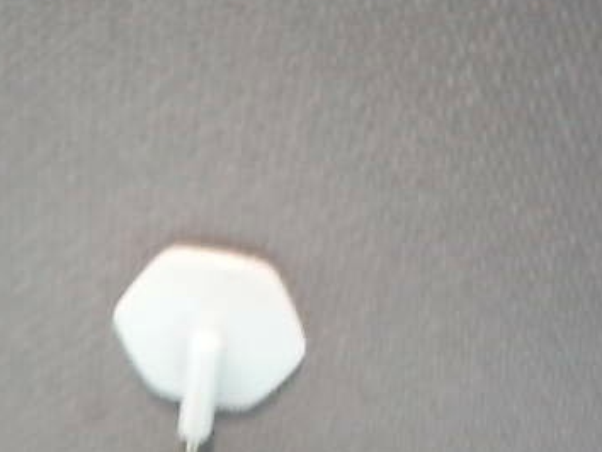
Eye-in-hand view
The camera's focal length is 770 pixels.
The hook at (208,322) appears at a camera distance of 12.9 cm.
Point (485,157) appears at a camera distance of 11.4 cm.
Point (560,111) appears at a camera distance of 11.0 cm.
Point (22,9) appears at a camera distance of 10.9 cm.
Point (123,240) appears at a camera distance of 12.5 cm.
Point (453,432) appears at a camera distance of 13.7 cm.
